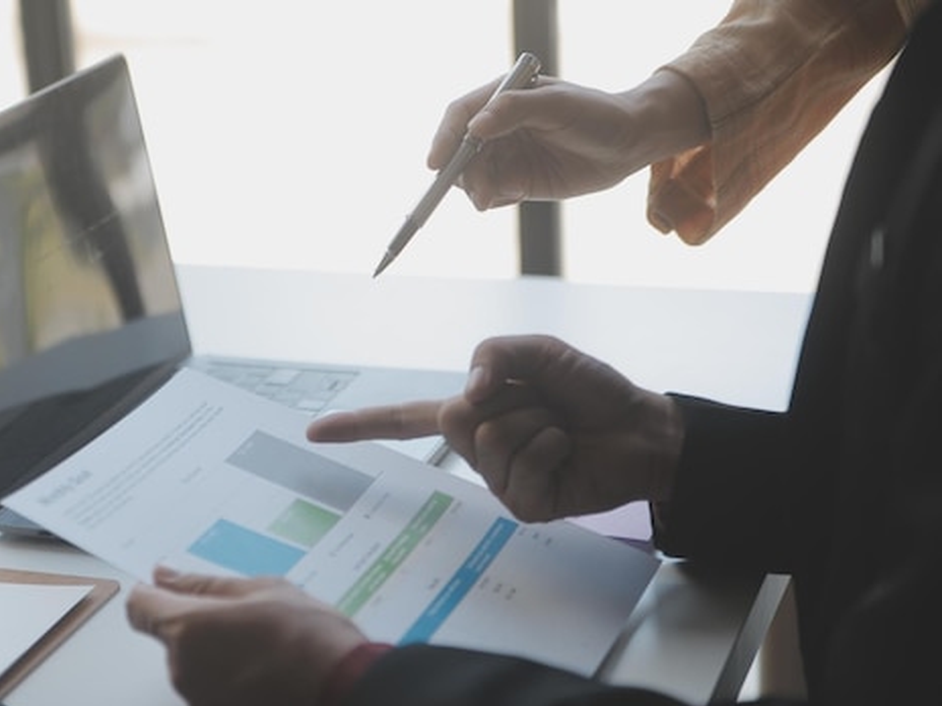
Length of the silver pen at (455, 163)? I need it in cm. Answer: Approx. 15 centimeters.
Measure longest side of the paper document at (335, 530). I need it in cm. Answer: Approx. 27 centimeters.
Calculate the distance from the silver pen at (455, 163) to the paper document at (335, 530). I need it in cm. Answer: Approx. 27 centimeters.
